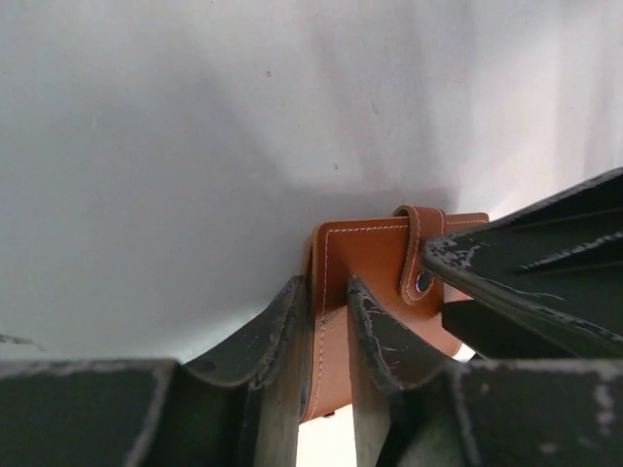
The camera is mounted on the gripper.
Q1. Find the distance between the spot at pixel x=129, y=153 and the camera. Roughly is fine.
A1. Approx. 11 cm.

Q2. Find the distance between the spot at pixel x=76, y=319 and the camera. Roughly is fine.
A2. Approx. 11 cm.

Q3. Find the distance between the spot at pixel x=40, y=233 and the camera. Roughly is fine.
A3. Approx. 10 cm.

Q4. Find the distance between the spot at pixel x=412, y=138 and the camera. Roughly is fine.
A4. Approx. 17 cm.

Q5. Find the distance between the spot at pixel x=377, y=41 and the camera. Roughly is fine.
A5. Approx. 15 cm.

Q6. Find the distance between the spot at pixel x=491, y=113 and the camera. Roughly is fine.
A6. Approx. 20 cm.

